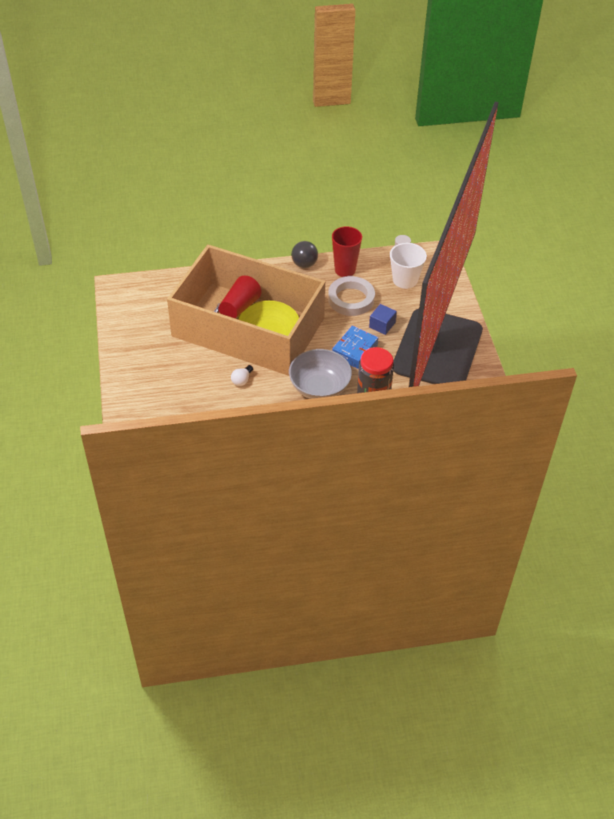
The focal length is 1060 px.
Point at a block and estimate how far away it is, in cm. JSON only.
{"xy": [382, 319], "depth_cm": 244.3}
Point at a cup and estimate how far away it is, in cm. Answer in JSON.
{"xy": [240, 297], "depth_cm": 240.7}
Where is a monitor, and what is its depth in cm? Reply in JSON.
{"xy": [441, 286], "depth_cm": 214.0}
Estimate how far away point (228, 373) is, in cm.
238.6
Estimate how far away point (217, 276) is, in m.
2.538
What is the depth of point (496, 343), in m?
3.455
